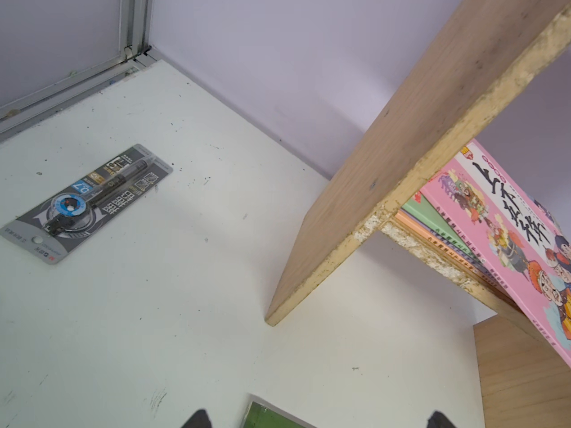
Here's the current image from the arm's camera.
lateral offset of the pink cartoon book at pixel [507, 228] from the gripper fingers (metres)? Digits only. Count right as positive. 0.172
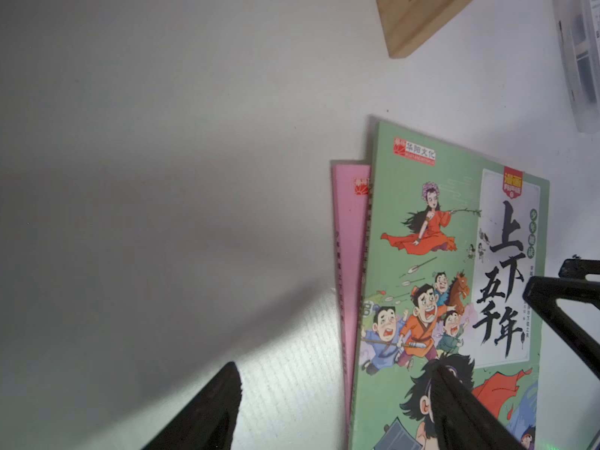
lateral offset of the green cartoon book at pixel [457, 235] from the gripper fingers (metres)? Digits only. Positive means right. 0.082
